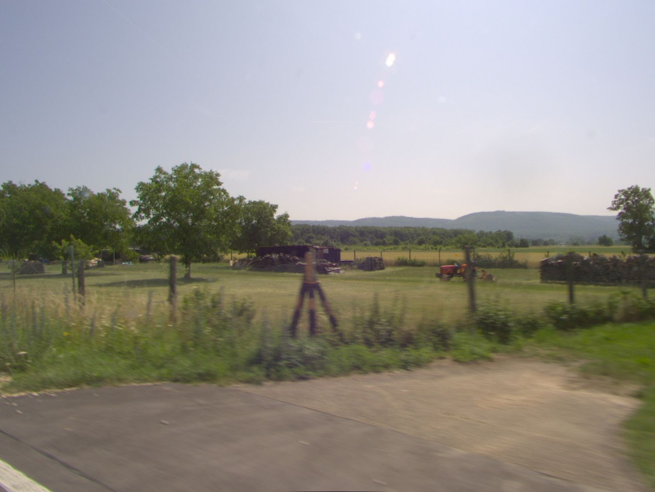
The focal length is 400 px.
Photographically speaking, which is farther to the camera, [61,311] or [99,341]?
[61,311]

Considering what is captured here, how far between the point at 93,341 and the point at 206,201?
2387 cm

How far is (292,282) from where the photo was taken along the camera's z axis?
89.3 ft

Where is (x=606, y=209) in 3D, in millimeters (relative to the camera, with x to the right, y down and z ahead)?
(52519, -6633, 74712)

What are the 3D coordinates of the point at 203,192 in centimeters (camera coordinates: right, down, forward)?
(-951, -388, 3101)

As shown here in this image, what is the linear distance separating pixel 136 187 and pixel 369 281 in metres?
18.6

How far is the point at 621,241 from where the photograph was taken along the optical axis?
74415 millimetres

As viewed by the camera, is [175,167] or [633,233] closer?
[175,167]

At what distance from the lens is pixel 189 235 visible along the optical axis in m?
29.6

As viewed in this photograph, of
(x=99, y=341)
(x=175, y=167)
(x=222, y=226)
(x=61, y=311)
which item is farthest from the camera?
(x=222, y=226)

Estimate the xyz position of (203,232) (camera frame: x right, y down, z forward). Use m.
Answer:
(-9.27, -0.96, 30.21)

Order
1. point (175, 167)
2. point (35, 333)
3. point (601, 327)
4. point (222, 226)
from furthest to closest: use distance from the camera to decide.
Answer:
point (222, 226), point (175, 167), point (601, 327), point (35, 333)

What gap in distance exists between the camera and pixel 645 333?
9.47 m

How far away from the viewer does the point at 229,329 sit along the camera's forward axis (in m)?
6.69

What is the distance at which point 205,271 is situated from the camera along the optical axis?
39.5 meters

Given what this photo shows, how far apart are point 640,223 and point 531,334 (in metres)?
80.7

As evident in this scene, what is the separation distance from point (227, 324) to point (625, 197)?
85.1 m

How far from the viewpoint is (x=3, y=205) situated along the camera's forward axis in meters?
36.7

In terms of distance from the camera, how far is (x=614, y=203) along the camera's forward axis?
75.0 m

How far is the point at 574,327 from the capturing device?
9593 millimetres

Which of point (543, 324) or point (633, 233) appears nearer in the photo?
point (543, 324)

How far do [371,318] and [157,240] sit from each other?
2555cm

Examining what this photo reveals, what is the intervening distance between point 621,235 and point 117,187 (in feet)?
272
